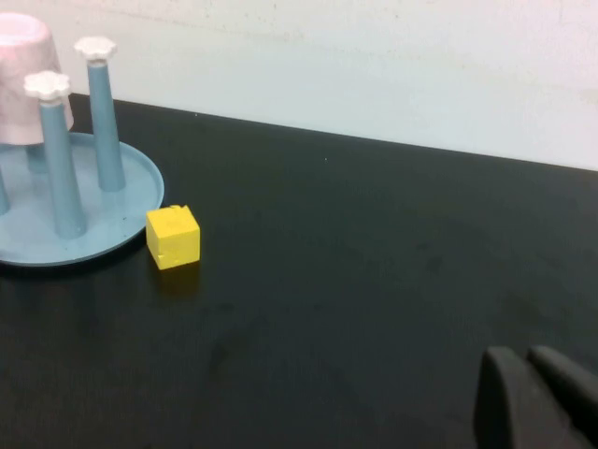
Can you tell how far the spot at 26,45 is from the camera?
0.347 metres, roughly.
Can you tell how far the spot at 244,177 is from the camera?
0.463 metres, roughly.
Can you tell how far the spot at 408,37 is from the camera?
0.480 metres, roughly.
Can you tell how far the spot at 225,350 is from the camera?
0.334 metres, roughly.
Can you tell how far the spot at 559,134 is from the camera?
0.521 metres, roughly.
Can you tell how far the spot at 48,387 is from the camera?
0.300 metres, roughly.
